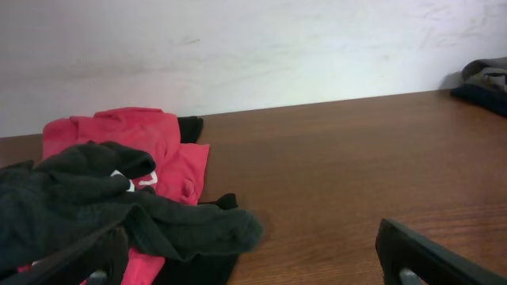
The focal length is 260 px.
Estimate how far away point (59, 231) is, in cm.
22.4
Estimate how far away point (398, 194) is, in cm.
34.7
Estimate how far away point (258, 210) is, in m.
0.336
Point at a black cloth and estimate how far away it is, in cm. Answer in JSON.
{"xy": [64, 200], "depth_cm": 23.7}
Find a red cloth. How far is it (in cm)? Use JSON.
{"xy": [141, 127], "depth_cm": 52.0}
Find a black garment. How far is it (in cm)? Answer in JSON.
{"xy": [191, 123], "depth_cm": 55.8}
